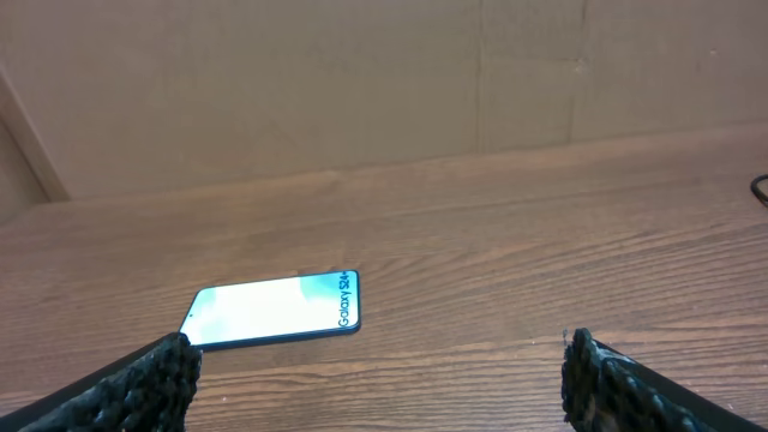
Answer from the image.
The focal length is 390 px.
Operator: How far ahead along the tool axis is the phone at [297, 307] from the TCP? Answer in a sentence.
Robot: The axial distance from the jaws to the phone at [297, 307] is 20.2 centimeters.
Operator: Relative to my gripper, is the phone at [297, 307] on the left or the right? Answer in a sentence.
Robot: Relative to the end effector, the phone at [297, 307] falls on the left.
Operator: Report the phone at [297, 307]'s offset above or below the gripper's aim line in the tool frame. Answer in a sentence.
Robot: The up/down move of the end effector in its own frame that lines it up with the phone at [297, 307] is 15.1 centimeters down.
